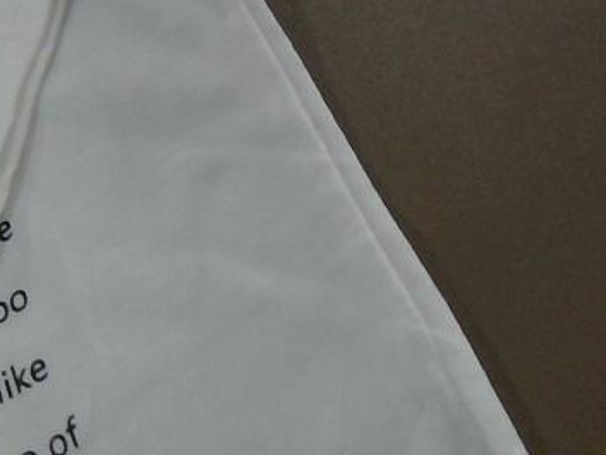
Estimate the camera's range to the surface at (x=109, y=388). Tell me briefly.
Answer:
The surface at (x=109, y=388) sits 217 millimeters from the camera.
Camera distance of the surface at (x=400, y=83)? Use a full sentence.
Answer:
Relative to the camera, the surface at (x=400, y=83) sits at a depth of 205 millimeters.
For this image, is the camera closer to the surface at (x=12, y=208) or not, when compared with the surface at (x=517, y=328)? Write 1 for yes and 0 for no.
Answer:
0
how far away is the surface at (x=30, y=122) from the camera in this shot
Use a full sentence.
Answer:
In this image, the depth of the surface at (x=30, y=122) is roughly 246 millimeters.
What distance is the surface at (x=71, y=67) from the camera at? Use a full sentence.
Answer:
In camera coordinates, the surface at (x=71, y=67) has a depth of 245 millimeters.
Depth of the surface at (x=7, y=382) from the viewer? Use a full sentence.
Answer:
From the look of it, the surface at (x=7, y=382) is 230 millimeters from the camera.
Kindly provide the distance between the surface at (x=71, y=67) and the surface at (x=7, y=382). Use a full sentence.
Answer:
The distance separating the surface at (x=71, y=67) and the surface at (x=7, y=382) is roughly 96 millimeters.
